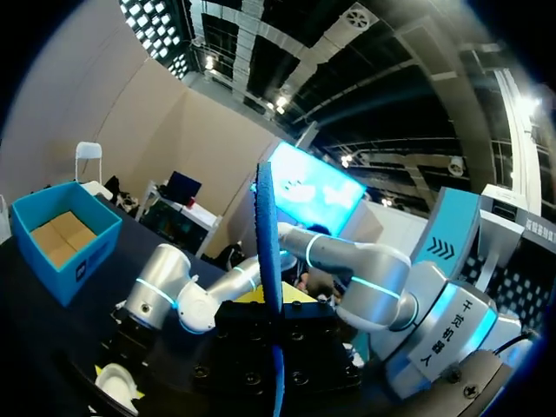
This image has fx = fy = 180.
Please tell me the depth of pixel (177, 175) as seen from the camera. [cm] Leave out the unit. 141.3
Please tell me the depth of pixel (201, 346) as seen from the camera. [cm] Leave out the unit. 42.6
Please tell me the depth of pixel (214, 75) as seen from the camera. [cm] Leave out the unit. 493.4
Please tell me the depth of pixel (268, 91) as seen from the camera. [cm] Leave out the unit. 498.1
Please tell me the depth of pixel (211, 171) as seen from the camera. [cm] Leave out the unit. 208.5
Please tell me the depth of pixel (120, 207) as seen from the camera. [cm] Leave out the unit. 148.9
